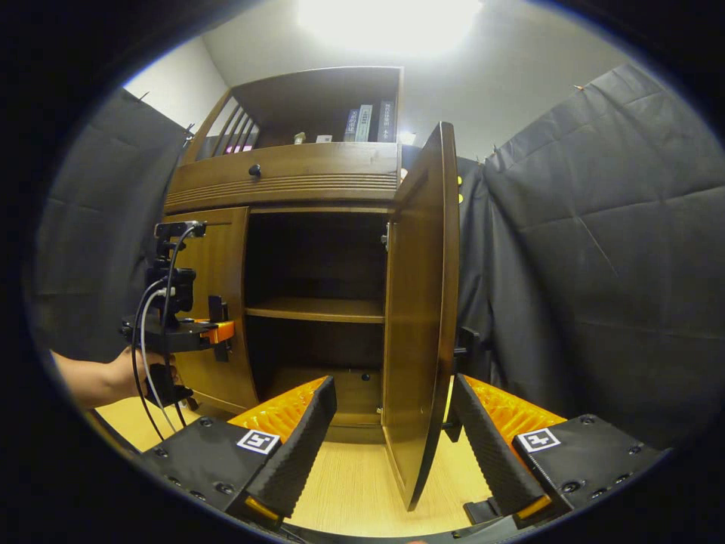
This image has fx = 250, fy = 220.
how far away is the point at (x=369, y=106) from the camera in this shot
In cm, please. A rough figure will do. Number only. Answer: 57
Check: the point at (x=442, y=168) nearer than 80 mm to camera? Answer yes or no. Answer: No.
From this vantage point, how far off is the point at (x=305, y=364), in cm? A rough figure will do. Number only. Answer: 80
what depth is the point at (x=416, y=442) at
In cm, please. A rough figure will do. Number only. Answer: 17
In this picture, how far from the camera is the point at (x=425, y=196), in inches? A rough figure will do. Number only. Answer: 8
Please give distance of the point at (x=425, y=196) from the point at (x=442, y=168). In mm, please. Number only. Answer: 46
